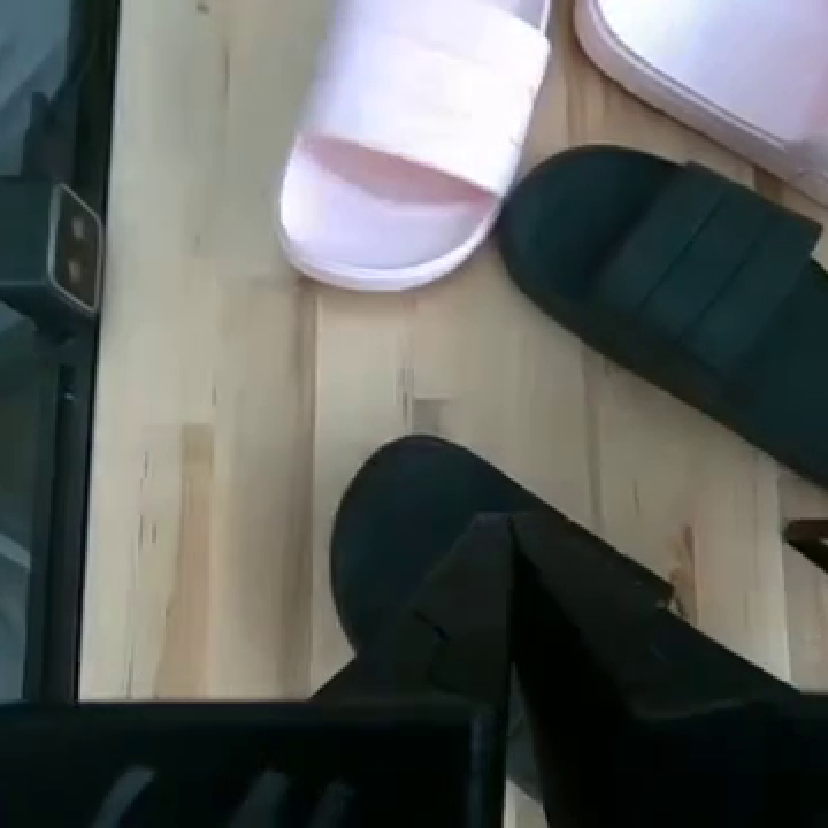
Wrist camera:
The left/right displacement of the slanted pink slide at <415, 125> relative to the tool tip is 25 mm left.
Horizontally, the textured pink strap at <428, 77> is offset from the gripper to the left.
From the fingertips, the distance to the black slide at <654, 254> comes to 241 mm.
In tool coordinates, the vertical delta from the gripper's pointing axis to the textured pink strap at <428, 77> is 78 mm up.
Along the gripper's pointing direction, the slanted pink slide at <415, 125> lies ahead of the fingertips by 232 mm.
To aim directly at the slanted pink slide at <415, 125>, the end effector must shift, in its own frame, up.
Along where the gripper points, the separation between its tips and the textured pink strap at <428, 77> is 236 mm.
